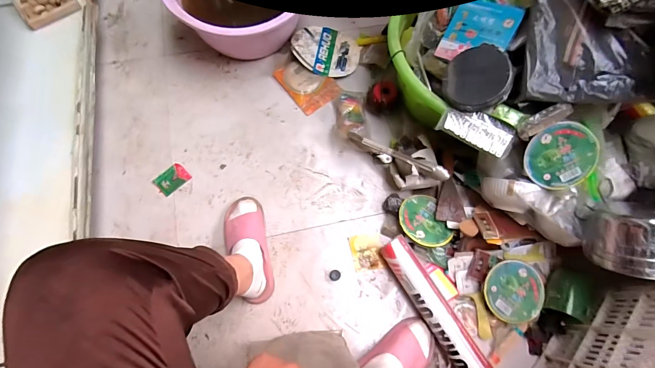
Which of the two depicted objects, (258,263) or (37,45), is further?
(37,45)

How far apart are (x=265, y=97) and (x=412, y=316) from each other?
27.28 inches

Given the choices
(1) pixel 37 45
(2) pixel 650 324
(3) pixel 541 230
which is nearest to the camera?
(2) pixel 650 324

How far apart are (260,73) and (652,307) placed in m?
1.034

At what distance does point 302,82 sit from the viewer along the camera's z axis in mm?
936

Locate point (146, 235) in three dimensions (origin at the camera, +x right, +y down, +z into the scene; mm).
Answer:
(-445, 127, 798)

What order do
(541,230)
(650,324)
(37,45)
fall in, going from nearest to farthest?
(650,324) < (541,230) < (37,45)

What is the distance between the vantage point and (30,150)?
0.757 meters

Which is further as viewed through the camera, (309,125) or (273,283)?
(309,125)

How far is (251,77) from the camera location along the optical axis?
0.954 metres

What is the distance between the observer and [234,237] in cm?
74.0

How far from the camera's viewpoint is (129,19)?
103.7cm

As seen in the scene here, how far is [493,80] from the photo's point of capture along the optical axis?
0.684 meters

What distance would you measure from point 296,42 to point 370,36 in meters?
0.234

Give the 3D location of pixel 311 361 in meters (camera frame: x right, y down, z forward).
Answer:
(-0.027, 0.307, 0.559)

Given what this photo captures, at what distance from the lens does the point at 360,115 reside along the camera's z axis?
883mm

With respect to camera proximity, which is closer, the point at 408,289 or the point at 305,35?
the point at 408,289

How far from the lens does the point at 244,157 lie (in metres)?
0.878

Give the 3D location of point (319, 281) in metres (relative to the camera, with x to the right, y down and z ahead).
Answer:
(-0.018, 0.232, 0.771)

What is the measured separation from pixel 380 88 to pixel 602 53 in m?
0.451

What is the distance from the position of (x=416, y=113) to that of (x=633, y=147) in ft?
1.448

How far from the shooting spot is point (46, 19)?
0.897m

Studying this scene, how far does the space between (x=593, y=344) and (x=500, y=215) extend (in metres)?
0.304
